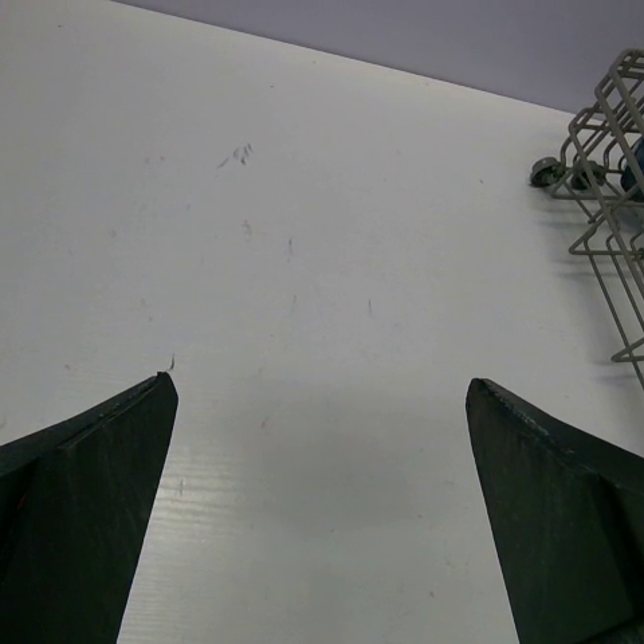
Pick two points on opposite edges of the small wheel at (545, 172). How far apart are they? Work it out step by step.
Actual span ≈ 3.3 cm
Edges: (533, 185), (557, 161)
Span in the image = √((557 - 533)² + (185 - 161)²) = 34 px
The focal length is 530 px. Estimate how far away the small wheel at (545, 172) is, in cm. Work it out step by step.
Distance = focal length × actual span / span in the image = 530 × 3.3 / 34 = 51.4 cm
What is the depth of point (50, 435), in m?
0.099
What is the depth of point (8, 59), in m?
0.466
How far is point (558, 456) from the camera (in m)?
0.089
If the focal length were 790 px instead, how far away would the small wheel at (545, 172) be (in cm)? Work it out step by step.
Distance = focal length × actual span / span in the image = 790 × 3.3 / 34 = 76.7 cm
